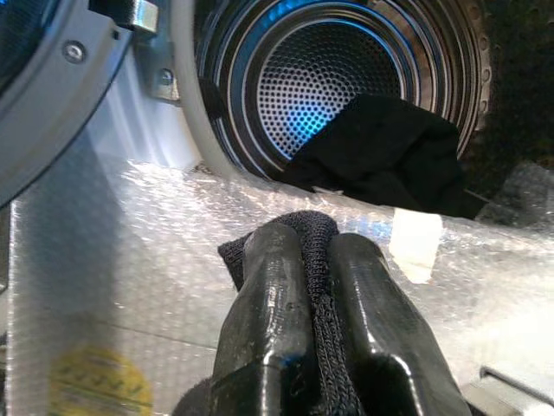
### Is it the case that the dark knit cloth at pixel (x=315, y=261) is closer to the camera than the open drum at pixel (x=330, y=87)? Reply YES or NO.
YES

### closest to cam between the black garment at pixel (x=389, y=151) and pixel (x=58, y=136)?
pixel (x=58, y=136)

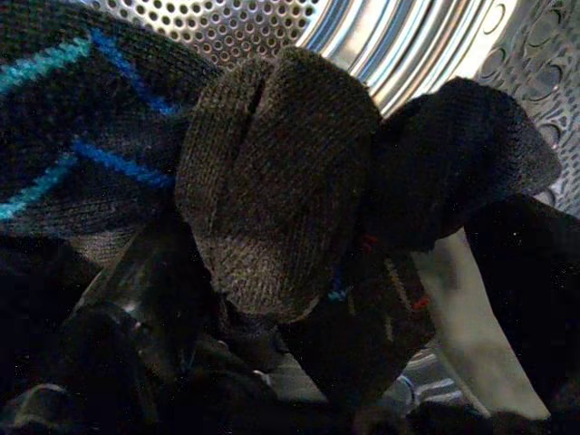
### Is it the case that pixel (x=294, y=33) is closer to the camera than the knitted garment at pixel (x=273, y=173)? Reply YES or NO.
NO

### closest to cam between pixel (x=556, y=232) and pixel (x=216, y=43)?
pixel (x=556, y=232)

